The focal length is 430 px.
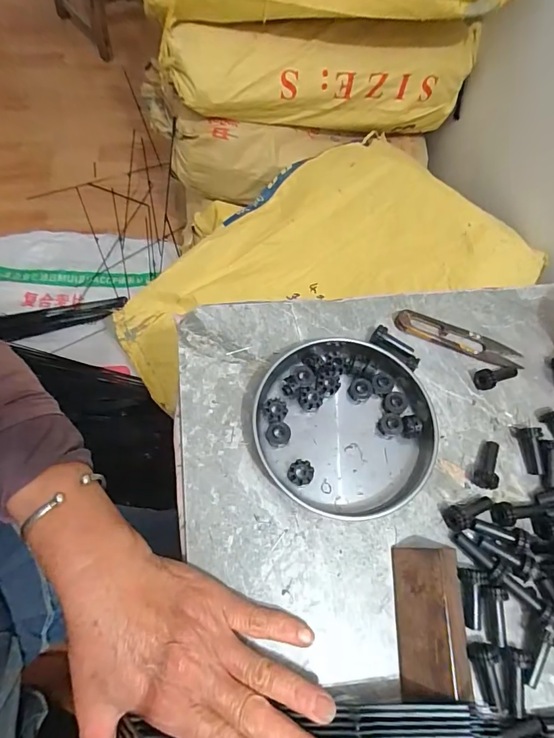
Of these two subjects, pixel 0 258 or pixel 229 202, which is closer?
pixel 229 202

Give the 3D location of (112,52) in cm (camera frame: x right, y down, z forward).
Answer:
(-80.5, -154.7, 208.3)

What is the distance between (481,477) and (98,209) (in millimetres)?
1596

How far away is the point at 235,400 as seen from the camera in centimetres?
35.5

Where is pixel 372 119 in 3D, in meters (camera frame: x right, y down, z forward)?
(0.209, -0.548, 0.936)

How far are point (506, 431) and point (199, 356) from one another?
0.27 metres

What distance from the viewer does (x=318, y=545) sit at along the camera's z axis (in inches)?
12.32

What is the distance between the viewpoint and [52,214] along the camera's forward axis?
151.6 centimetres

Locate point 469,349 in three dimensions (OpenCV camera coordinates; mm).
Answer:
(177, -18, 392)

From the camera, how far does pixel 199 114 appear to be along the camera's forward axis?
904 millimetres

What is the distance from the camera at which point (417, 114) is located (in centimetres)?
95.7

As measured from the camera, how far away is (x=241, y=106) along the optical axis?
2.810 feet

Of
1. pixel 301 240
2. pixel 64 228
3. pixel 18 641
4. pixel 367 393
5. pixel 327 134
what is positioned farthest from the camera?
pixel 64 228

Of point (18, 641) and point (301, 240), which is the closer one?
point (18, 641)

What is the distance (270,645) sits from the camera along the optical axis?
0.28m

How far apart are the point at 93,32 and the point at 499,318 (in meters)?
2.63

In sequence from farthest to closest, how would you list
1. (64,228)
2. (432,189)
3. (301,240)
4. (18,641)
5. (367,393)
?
(64,228)
(301,240)
(432,189)
(18,641)
(367,393)

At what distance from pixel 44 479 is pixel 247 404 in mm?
154

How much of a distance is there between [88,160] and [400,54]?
1.23 meters

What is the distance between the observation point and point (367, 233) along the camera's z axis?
0.84 meters

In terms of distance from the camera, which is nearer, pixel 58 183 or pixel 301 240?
pixel 301 240

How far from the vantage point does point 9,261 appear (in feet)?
4.62

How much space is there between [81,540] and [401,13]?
95.5 cm
